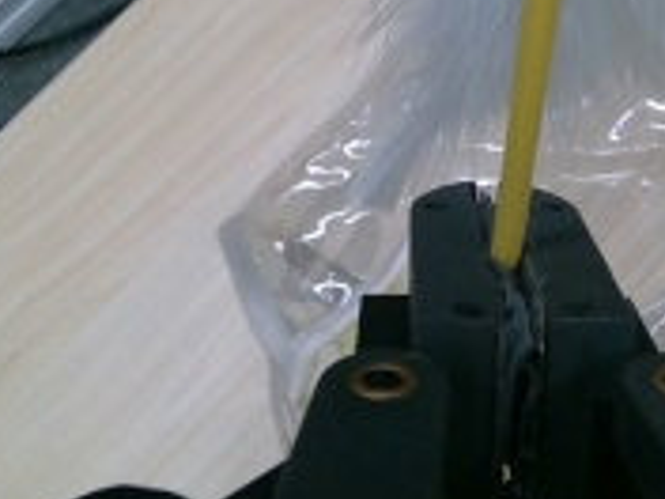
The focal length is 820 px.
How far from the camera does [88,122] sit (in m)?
0.454

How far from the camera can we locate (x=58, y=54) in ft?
3.993

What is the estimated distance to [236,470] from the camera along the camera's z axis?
0.397m

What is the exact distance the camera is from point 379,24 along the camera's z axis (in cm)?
42.7

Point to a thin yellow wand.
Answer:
(542, 1)

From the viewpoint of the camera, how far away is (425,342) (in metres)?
0.086

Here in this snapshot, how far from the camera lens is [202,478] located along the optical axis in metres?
0.400

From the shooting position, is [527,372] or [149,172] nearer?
[527,372]

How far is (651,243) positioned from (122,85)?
288 millimetres

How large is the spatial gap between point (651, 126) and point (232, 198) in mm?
212

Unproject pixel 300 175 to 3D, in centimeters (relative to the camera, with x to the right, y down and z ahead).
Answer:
(-1.5, -3.8, 41.9)

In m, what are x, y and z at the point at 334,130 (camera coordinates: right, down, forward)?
(0.002, -0.061, 0.420)

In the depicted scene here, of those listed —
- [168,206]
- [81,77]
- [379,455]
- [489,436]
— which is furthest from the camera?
[81,77]

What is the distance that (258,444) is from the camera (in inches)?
15.63

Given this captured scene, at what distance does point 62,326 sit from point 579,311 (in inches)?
15.13

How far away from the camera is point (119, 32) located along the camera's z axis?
1.516 ft

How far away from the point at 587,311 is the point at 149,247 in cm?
36.5
